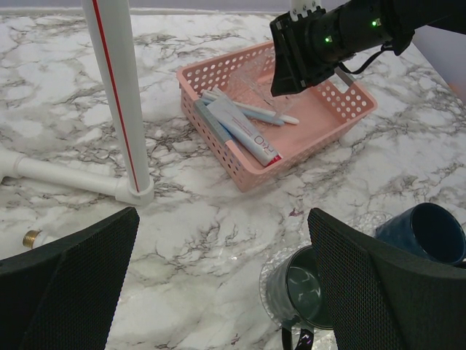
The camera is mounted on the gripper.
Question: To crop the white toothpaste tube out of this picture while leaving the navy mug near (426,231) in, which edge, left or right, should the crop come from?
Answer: left

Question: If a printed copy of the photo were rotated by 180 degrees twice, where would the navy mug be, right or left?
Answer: right

